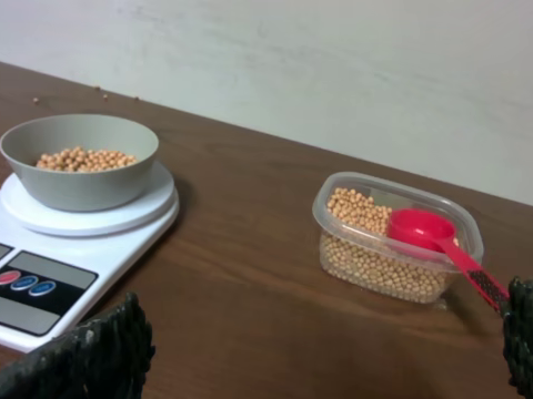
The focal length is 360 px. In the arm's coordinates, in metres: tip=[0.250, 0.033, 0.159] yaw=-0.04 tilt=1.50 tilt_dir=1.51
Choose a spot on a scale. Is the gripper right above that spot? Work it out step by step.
Scale: pixel (48, 255)
Where the gripper would land: below the image
Gap right in the image ≈ -0.186 m
Gap up in the image ≈ 0.156 m
Image right, in the arm's axes = (cos(yaw), sin(yaw)) = (cos(-0.04), sin(-0.04)) = (0.999, -0.040)
Image up, in the arm's axes = (-sin(yaw), cos(yaw)) = (0.040, 0.999)
Move = gap right · image right + gap up · image up = -0.186 · (0.999, -0.040) + 0.156 · (0.040, 0.999) = (-0.180, 0.163) m
New position = tip + move = (0.250, 0.033) + (-0.180, 0.163) = (0.070, 0.196) m
Distance to move = √((-0.180)² + 0.163²) = 0.243 m
Lined up (within 0.02 m)? 0.243 ≥ 0.02, so no
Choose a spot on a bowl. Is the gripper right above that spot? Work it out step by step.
Bowl: pixel (80, 192)
Where the gripper would land: below the image
Gap right in the image ≈ -0.172 m
Gap up in the image ≈ 0.182 m
Image right, in the arm's axes = (cos(yaw), sin(yaw)) = (cos(-0.04), sin(-0.04)) = (0.999, -0.040)
Image up, in the arm's axes = (-sin(yaw), cos(yaw)) = (0.040, 0.999)
Move = gap right · image right + gap up · image up = -0.172 · (0.999, -0.040) + 0.182 · (0.040, 0.999) = (-0.165, 0.189) m
New position = tip + move = (0.250, 0.033) + (-0.165, 0.189) = (0.085, 0.222) m
Distance to move = √((-0.165)² + 0.189²) = 0.251 m
Lined up (within 0.02 m)? 0.251 ≥ 0.02, so no
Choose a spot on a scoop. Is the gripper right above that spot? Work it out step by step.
Scoop: pixel (418, 227)
Where the gripper would land: below the image
Gap right in the image ≈ 0.120 m
Gap up in the image ≈ 0.232 m
Image right, in the arm's axes = (cos(yaw), sin(yaw)) = (cos(-0.04), sin(-0.04)) = (0.999, -0.040)
Image up, in the arm's axes = (-sin(yaw), cos(yaw)) = (0.040, 0.999)
Move = gap right · image right + gap up · image up = 0.120 · (0.999, -0.040) + 0.232 · (0.040, 0.999) = (0.129, 0.227) m
New position = tip + move = (0.250, 0.033) + (0.129, 0.227) = (0.379, 0.260) m
Distance to move = √(0.129² + 0.227²) = 0.261 m
Lined up (within 0.02 m)? 0.261 ≥ 0.02, so no
